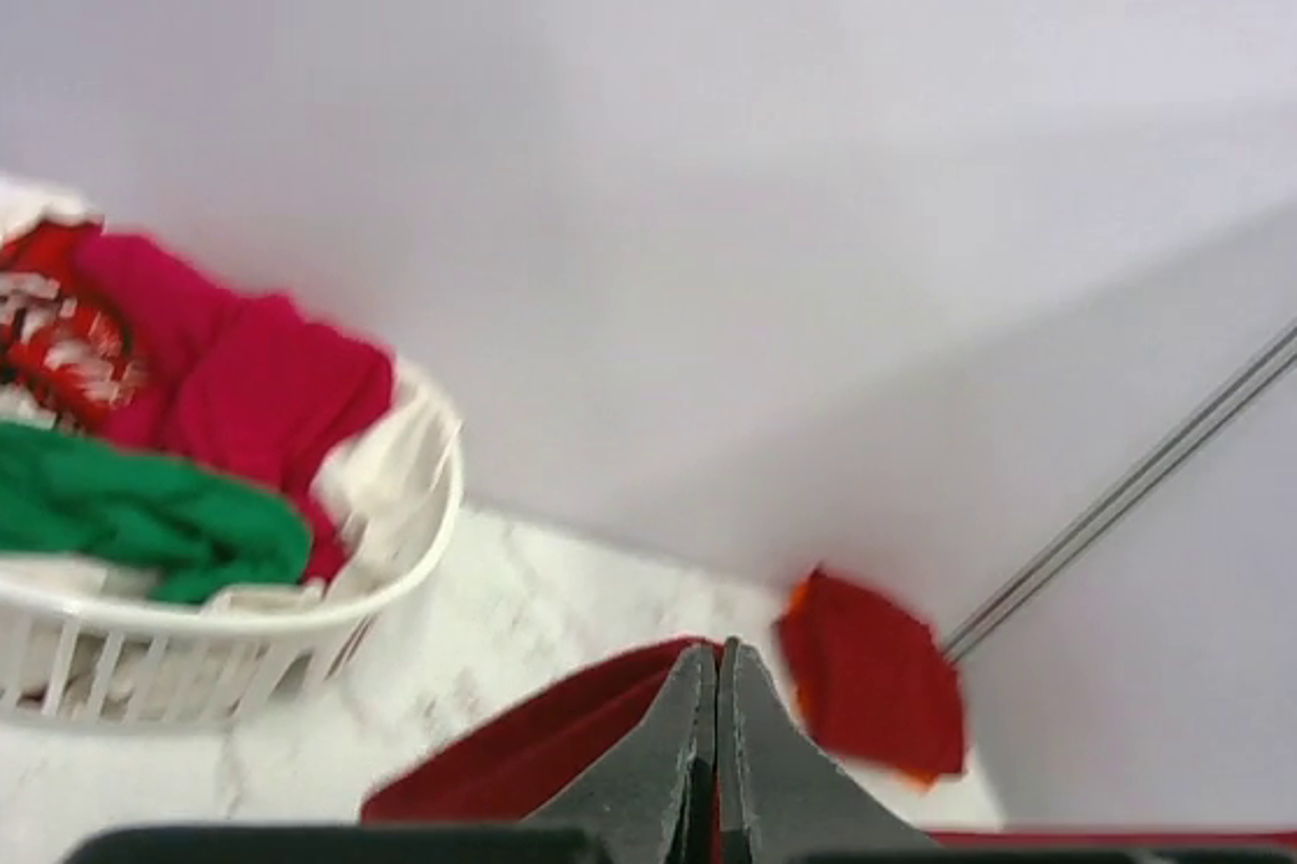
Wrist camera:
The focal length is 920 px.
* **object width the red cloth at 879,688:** 24 centimeters
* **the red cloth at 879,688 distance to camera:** 102 centimeters
